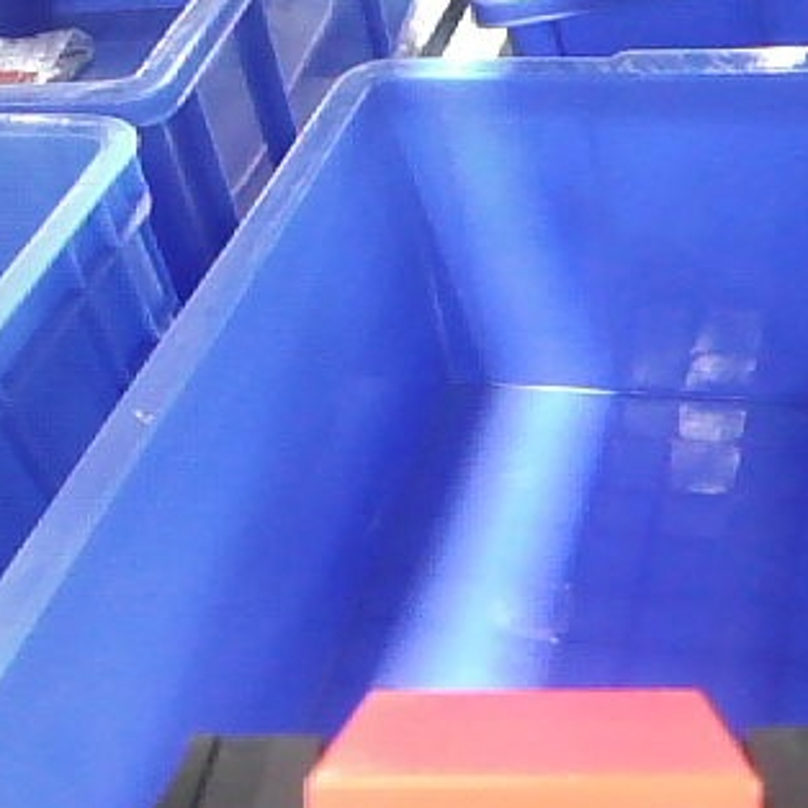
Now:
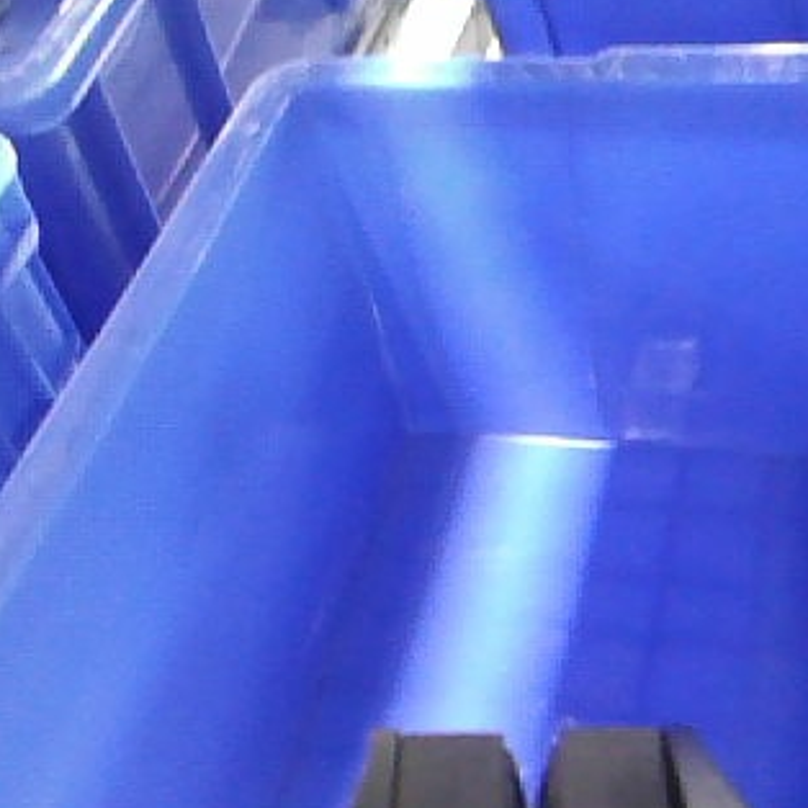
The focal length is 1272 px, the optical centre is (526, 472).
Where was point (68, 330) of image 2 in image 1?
[166, 287]
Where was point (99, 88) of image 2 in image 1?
[196, 95]
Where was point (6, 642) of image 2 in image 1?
[152, 463]
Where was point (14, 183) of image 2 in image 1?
[134, 161]
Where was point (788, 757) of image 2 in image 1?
[759, 625]
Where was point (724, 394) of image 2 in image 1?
[712, 346]
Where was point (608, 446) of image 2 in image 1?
[614, 393]
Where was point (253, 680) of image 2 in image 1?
[321, 556]
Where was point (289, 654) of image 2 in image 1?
[348, 544]
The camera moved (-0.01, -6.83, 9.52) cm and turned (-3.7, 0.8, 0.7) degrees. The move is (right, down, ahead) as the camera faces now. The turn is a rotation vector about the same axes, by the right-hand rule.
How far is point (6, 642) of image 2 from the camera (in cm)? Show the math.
Match in image 1: (152, 463)
Lens distortion: small
With the camera's turn undone = (152, 463) rotated by (3.7, -0.8, -0.7) degrees = (131, 385)
Shift in y = 385 - 642 = -257 px
Pixels from centre = 385 - 472 = -87 px
Depth = (focal length * move down - pixels from centre * move ahead) / shift = (1272 * (-6.83) - (-87) * 9.52) / (-257) = (-8687.76 - (-828.24)) / (-257) = -7859.52 / (-257) = 30.6 cm
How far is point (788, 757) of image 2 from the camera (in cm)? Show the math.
Match in image 1: (759, 625)
Lens distortion: small
With the camera's turn undone = (759, 625) rotated by (3.7, -0.8, -0.7) degrees = (741, 539)
Shift in y = 539 - 757 = -218 px
Pixels from centre = 539 - 472 = 67 px
Depth = (focal length * move down - pixels from centre * move ahead) / shift = (1272 * (-6.83) - 67 * 9.52) / (-218) = (-8687.76 - 637.84) / (-218) = -9325.6 / (-218) = 42.8 cm
